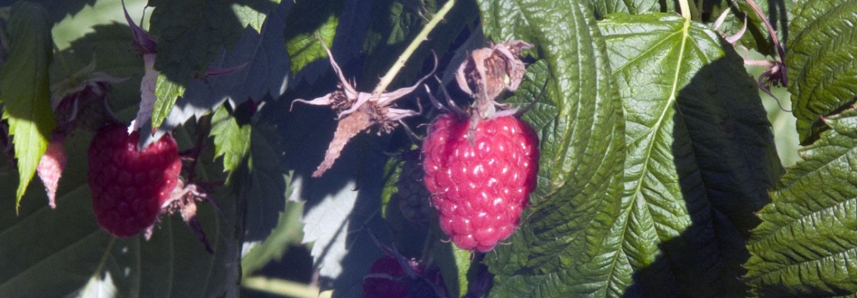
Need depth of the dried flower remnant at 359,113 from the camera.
15.7 cm
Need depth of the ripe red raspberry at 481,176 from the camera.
15.8 cm
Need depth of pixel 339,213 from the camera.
22.3 cm
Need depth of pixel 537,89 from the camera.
15.1 cm
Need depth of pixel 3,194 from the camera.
21.7 cm
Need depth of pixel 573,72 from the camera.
13.8 cm
